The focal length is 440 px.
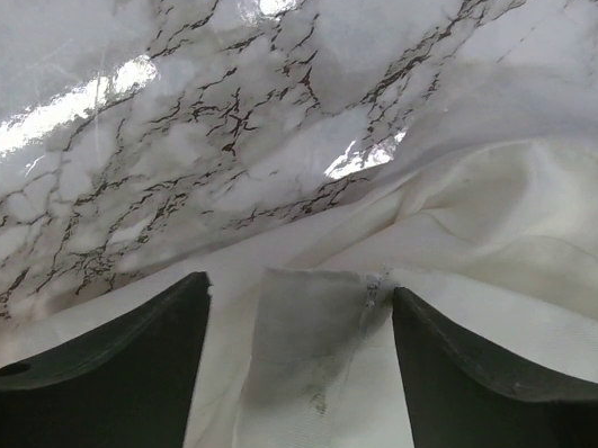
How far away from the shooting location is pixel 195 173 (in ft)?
0.61

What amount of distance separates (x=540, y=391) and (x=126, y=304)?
6.40 inches

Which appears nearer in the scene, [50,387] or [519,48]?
[50,387]

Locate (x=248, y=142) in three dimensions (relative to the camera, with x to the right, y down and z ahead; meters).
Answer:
(-0.021, -0.034, 0.187)

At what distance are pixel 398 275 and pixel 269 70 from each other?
0.10 metres

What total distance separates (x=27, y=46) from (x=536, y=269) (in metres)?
0.21

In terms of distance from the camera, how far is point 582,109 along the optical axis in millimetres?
208

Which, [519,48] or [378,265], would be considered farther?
[519,48]

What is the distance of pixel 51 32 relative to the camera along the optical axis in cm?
16.2

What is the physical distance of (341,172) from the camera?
0.20m

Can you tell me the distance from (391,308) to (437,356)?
6.0 cm

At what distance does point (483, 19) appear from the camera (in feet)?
0.61

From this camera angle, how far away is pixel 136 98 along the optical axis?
0.17 metres

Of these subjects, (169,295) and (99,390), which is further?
(169,295)

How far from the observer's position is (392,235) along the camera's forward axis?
0.17 meters

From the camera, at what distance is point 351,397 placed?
15.7cm

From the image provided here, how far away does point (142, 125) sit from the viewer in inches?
6.97

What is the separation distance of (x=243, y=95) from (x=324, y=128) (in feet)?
0.12

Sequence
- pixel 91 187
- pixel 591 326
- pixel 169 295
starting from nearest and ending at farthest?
pixel 169 295
pixel 591 326
pixel 91 187

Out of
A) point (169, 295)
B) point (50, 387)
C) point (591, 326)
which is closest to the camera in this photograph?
point (50, 387)

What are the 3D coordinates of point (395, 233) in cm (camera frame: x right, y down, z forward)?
(3.8, 0.4, 16.9)

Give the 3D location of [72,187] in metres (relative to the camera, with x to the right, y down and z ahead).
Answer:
(-0.091, -0.015, 0.181)

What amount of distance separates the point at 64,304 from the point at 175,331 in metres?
0.11
